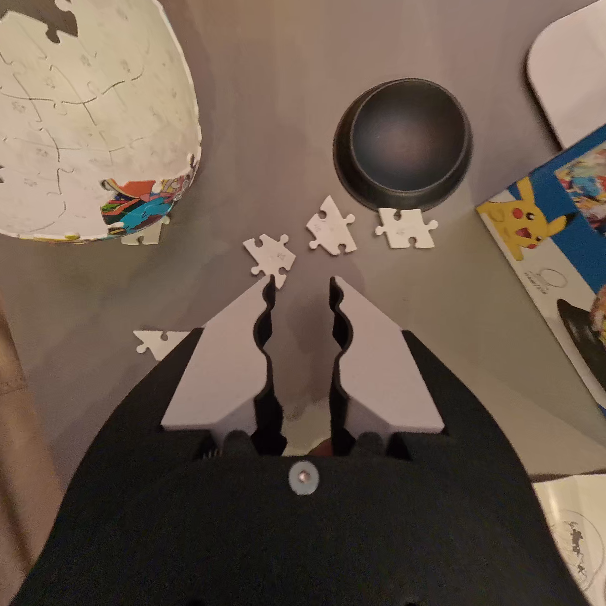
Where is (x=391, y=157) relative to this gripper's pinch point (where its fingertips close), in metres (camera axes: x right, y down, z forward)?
(0.055, -0.077, 0.007)

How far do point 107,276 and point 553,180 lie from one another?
0.875 feet

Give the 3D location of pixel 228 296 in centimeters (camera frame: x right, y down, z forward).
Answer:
(-5.2, -0.4, 17.8)

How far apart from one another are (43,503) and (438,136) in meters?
0.38

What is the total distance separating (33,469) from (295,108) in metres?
0.33

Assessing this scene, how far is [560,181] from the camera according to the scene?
0.368ft

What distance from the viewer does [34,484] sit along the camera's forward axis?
0.19 metres

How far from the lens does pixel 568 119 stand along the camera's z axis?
6.33 inches

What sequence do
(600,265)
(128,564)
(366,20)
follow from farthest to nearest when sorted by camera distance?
(366,20) > (600,265) > (128,564)

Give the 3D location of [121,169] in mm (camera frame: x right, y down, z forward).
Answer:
(-117, -86, 164)

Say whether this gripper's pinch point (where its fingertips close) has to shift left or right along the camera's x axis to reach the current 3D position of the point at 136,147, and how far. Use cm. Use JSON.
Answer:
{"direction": "left", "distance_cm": 10.7}

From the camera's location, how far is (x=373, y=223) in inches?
6.80

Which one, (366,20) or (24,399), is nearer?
(366,20)

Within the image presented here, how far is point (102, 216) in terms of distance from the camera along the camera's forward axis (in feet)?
0.39

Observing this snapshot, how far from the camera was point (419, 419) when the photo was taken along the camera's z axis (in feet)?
0.21

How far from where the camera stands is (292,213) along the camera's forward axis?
17.6 centimetres

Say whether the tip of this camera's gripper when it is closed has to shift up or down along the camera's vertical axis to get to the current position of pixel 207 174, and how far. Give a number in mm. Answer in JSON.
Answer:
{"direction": "up", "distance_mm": 77}

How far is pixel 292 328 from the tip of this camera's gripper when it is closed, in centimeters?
4.0

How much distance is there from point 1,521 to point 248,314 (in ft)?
0.88

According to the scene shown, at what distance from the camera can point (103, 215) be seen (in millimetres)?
116

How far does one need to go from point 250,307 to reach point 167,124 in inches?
4.88

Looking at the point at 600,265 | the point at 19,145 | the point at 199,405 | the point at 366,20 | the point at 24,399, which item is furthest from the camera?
the point at 24,399

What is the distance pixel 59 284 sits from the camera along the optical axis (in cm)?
18.7

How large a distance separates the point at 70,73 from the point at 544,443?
1.211ft

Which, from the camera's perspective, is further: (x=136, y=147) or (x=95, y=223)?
(x=136, y=147)

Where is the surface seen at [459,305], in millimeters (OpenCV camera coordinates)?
(103, 2, 168)

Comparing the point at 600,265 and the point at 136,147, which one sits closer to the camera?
the point at 600,265
